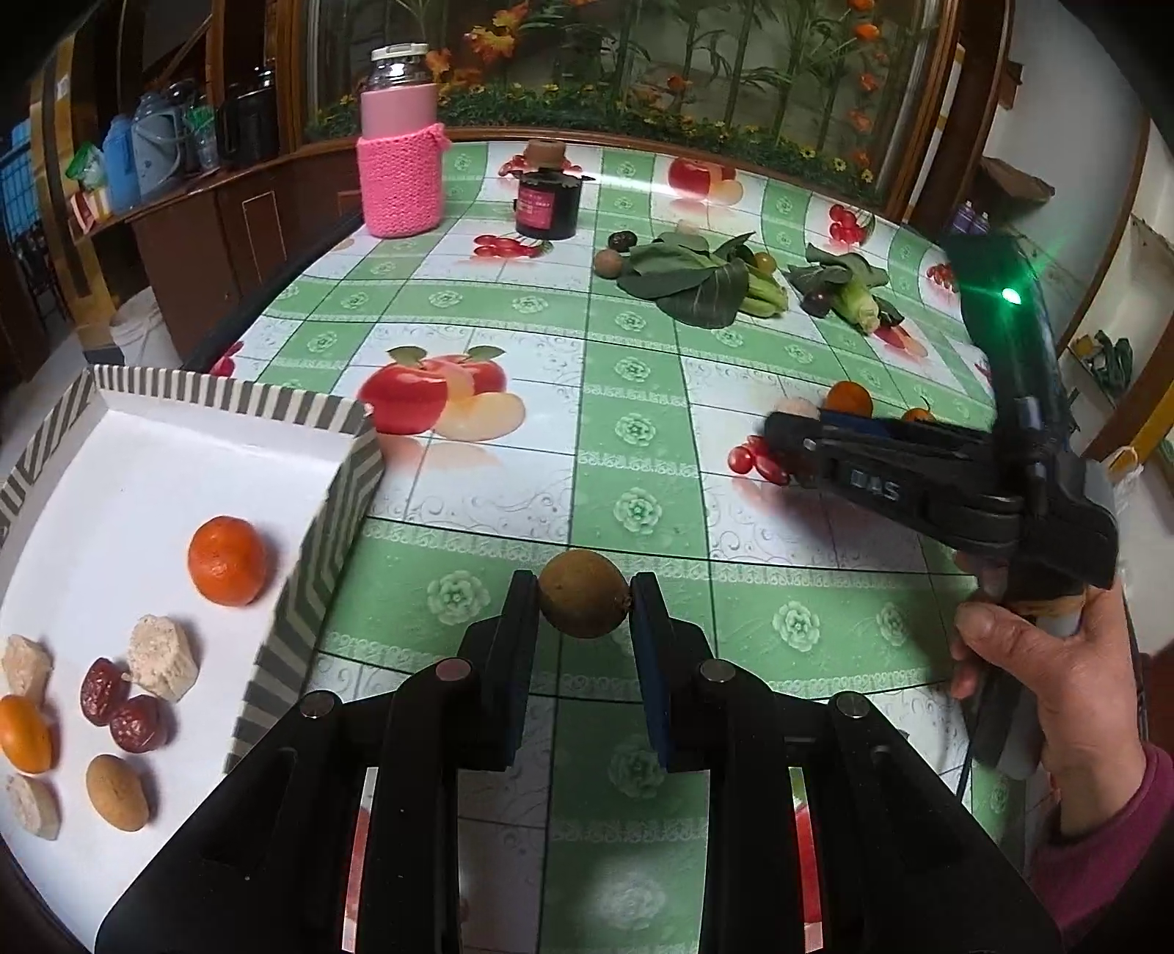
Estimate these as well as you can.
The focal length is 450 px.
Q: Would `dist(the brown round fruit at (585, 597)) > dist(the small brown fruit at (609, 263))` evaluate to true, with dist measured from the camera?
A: no
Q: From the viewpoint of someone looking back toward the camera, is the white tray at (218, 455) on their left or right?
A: right
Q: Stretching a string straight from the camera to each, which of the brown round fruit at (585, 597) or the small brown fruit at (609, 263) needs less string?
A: the brown round fruit
